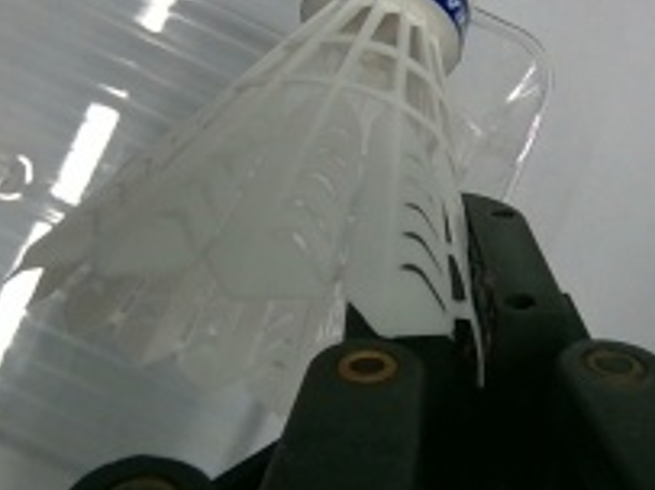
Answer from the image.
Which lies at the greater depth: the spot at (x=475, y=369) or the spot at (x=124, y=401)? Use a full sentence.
From the camera's viewpoint, the farther of the spot at (x=475, y=369) and the spot at (x=124, y=401) is the spot at (x=124, y=401).
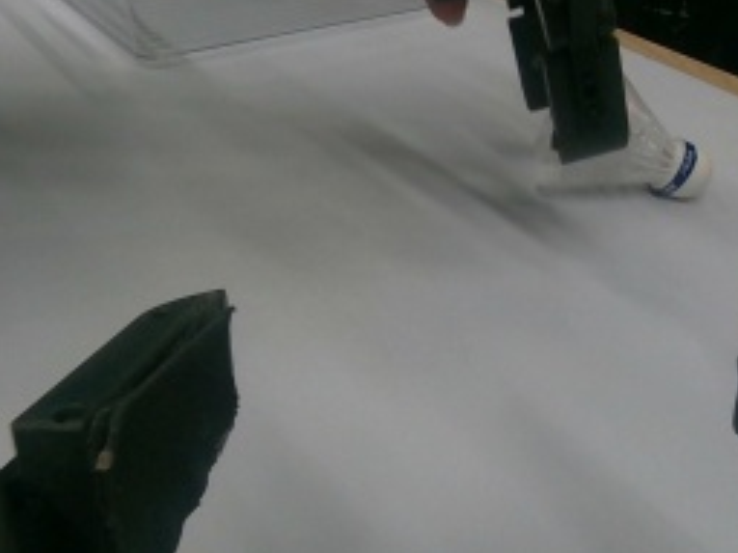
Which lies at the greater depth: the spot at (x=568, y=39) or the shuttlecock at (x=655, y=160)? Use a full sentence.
From the camera's viewpoint, the farther of the spot at (x=568, y=39) and the shuttlecock at (x=655, y=160) is the shuttlecock at (x=655, y=160).
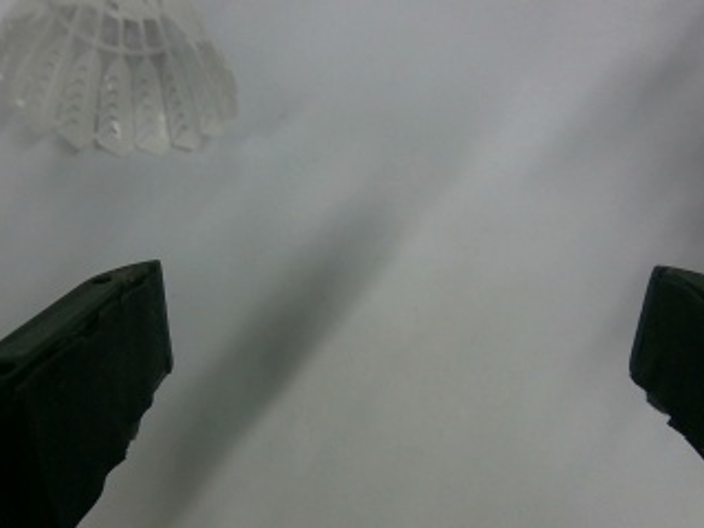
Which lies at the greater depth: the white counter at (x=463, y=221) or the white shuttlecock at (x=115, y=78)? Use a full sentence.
From the camera's viewpoint, the farther of the white counter at (x=463, y=221) and the white shuttlecock at (x=115, y=78) is the white counter.
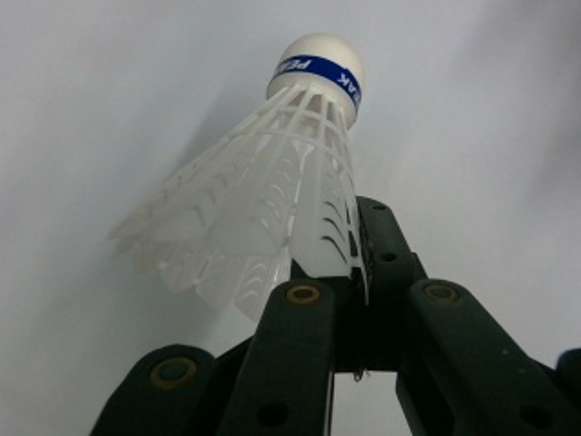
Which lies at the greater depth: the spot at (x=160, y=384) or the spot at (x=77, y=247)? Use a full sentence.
From the camera's viewpoint, the farther of the spot at (x=160, y=384) and the spot at (x=77, y=247) is the spot at (x=77, y=247).
